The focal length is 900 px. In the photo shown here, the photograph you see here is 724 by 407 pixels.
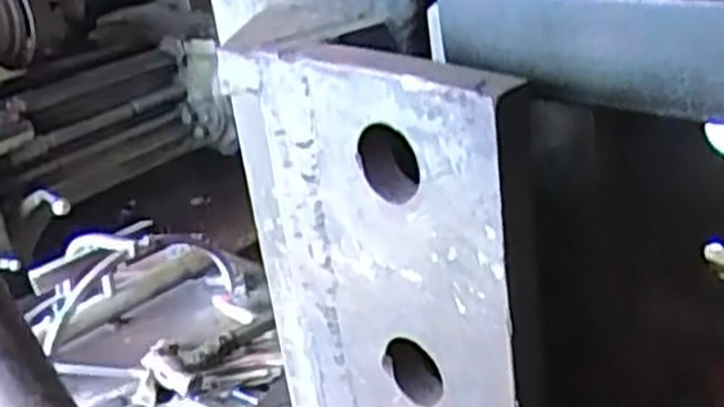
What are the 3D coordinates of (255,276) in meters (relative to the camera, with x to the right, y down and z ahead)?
(-0.127, 0.087, 1.096)

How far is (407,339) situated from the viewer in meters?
0.37

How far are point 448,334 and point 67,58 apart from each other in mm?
2278

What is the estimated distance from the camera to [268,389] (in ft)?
2.91

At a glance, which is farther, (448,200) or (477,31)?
(477,31)

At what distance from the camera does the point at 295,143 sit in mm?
373

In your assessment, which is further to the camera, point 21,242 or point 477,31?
point 21,242

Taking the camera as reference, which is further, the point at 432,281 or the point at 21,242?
the point at 21,242

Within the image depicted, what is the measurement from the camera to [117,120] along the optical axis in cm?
238.4

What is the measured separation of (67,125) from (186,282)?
134.4 centimetres

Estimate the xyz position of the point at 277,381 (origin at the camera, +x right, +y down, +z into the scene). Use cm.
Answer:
(-8.2, 17.4, 89.0)

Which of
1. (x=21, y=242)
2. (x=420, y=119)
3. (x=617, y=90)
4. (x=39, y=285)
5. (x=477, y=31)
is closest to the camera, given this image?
(x=420, y=119)

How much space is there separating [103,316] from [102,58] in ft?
5.04

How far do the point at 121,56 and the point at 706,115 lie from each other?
230.4cm

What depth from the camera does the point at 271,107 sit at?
37.9 centimetres

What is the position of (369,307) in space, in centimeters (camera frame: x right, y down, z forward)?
(0.3, 4.4, 38.1)

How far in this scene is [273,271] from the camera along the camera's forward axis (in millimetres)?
571

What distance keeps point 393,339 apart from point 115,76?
2.15 metres

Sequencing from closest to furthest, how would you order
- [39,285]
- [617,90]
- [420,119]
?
[420,119] < [617,90] < [39,285]

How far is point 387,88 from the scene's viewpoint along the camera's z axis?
32.4 cm

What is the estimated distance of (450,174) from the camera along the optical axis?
0.32 meters

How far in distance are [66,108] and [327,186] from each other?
204.6 cm

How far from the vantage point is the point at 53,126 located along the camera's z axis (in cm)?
226.2
